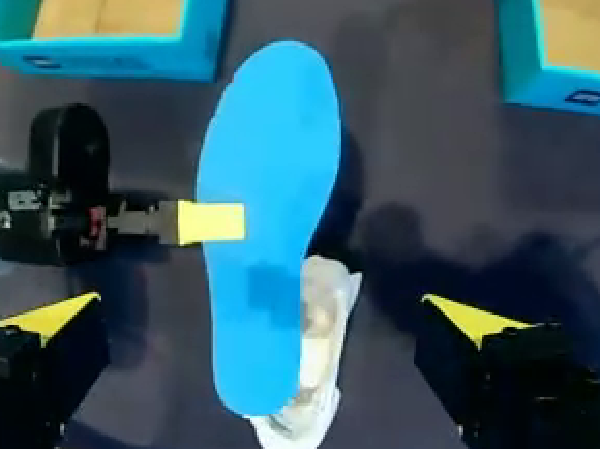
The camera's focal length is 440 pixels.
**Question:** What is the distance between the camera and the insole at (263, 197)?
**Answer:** It's 0.274 m away.

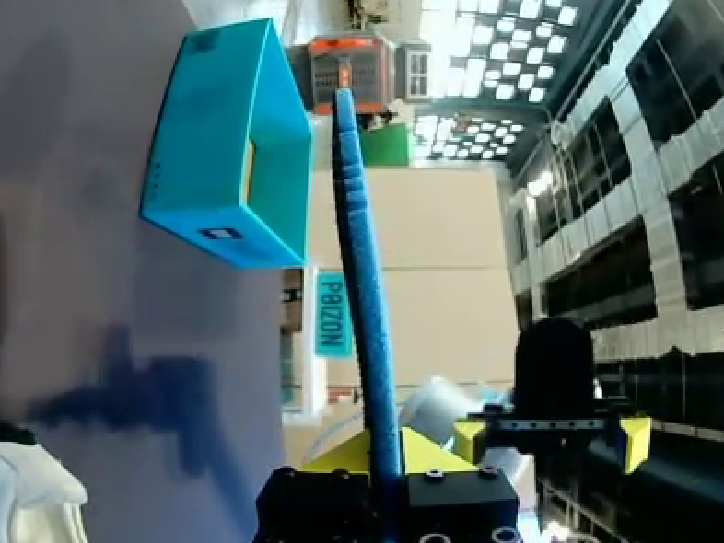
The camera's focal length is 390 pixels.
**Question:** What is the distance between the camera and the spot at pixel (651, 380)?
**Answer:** It's 4.934 m away.

